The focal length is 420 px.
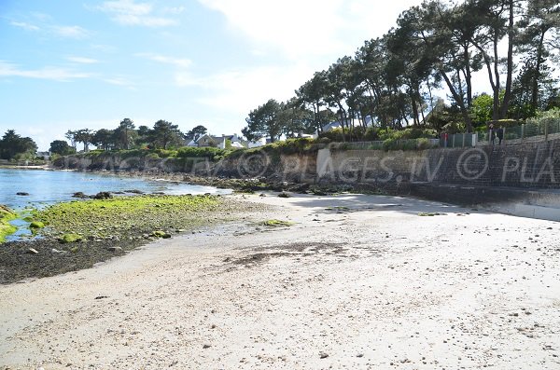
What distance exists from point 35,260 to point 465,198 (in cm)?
2158

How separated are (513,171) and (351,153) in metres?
24.5

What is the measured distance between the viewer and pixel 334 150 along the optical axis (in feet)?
169

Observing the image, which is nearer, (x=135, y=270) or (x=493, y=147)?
(x=135, y=270)

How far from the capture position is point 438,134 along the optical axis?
39125 millimetres

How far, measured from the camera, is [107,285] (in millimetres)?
9625

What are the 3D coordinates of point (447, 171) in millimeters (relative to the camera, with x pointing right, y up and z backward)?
(12992, 1086, -32656)

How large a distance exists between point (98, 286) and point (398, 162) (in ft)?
114

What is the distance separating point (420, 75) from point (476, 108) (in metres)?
11.4

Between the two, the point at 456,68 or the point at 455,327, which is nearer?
the point at 455,327

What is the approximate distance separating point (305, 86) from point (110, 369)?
61429mm

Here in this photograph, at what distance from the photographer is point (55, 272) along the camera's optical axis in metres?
11.0

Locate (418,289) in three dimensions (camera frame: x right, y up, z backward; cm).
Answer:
(267, -201, -810)

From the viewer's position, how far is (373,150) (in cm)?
4419

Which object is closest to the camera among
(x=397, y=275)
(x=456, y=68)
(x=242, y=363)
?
(x=242, y=363)

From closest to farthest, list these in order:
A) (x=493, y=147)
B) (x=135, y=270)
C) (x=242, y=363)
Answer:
1. (x=242, y=363)
2. (x=135, y=270)
3. (x=493, y=147)

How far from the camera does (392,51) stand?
37.5 meters

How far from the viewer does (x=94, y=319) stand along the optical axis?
7363 millimetres

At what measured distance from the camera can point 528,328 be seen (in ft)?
19.8

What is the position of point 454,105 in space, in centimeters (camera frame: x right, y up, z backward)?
(1741, 794, -4212)

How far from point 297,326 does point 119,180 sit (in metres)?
65.8

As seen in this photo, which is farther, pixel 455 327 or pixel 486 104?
pixel 486 104

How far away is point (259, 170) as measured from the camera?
2657 inches
